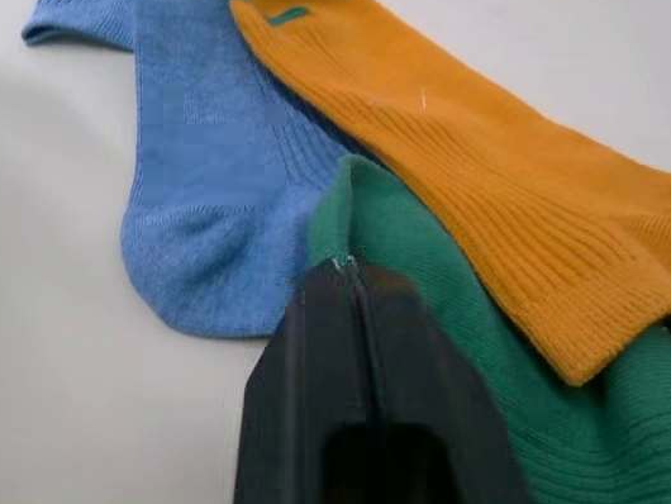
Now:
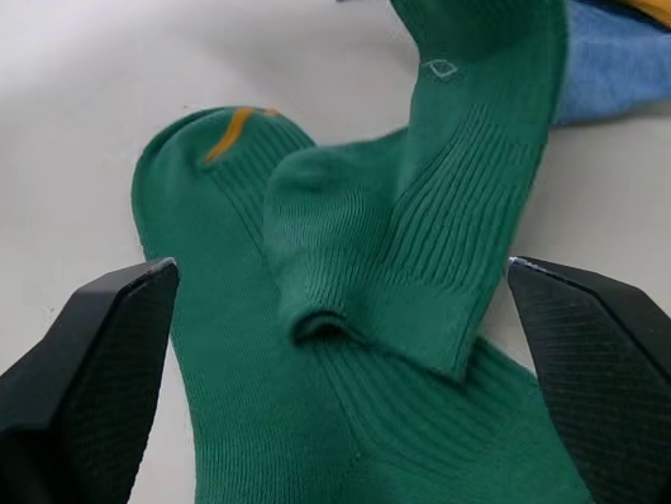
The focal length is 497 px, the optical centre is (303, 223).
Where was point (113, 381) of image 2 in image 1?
on the gripper
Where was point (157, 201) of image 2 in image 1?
out of view
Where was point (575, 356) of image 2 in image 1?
on the gripper
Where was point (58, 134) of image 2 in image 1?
out of view
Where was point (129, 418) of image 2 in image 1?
on the gripper
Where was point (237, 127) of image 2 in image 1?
out of view
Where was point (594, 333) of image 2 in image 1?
on the gripper
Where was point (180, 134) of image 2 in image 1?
out of view
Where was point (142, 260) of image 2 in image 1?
out of view
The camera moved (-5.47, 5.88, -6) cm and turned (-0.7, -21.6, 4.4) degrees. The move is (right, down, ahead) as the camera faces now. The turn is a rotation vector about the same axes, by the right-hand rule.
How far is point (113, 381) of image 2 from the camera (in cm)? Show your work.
In image 1: it moves with the camera, so can't triangulate
Estimated depth ≈ 6.9 cm
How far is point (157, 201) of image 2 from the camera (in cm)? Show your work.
In image 1: out of view, so can't triangulate
Estimated depth ≈ 20.1 cm
